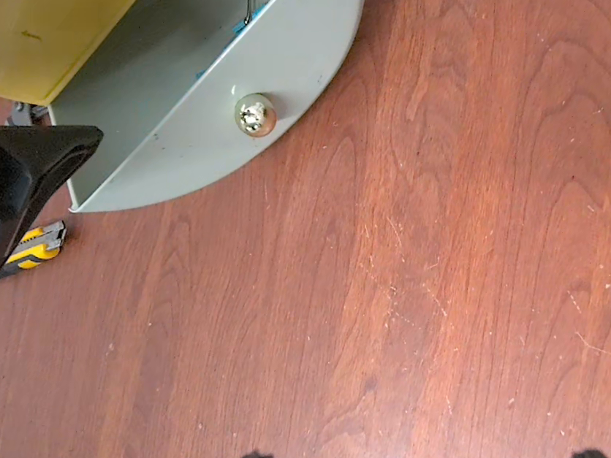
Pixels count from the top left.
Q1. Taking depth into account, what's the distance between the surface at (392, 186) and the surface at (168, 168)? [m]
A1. 0.129 m

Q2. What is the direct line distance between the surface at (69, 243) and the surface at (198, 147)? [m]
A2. 0.231 m

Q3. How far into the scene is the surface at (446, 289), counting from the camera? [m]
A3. 0.269 m

